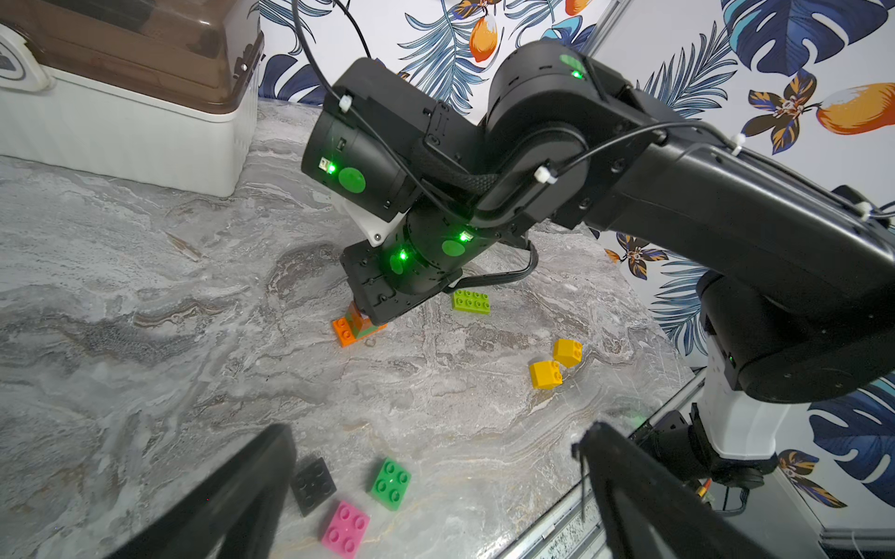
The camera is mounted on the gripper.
The planar move that aligns the end effector with the pink square brick near (343, 536) is 0.087 m left and 0.241 m down.
The green square brick near (393, 480) sits 0.272 m from the gripper's fingertips.
